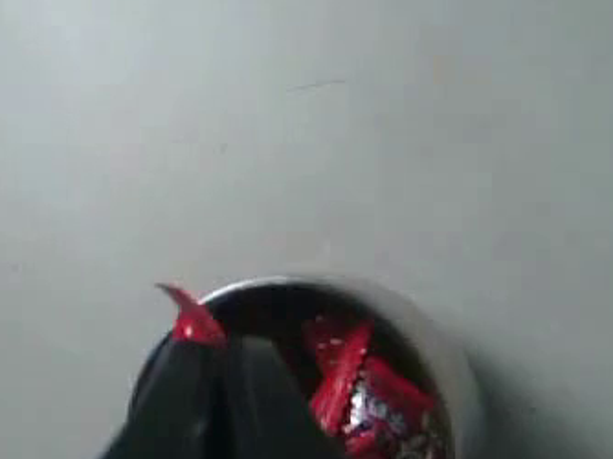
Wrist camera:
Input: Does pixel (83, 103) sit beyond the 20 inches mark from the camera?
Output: No.
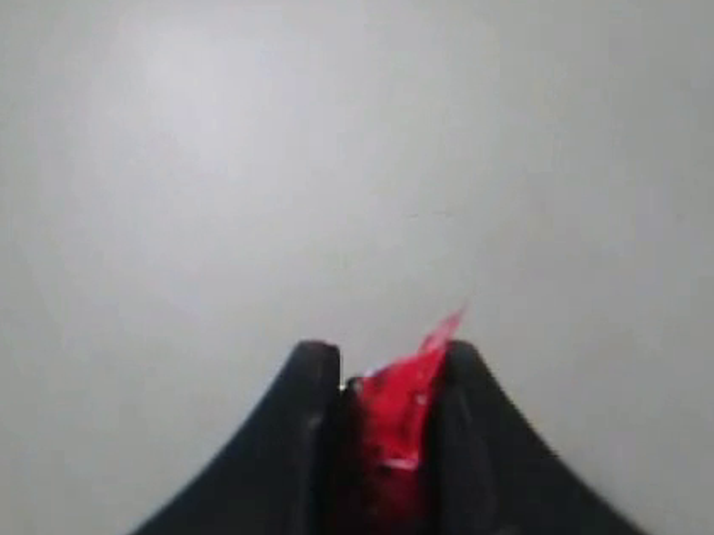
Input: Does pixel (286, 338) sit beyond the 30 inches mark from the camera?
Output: No.
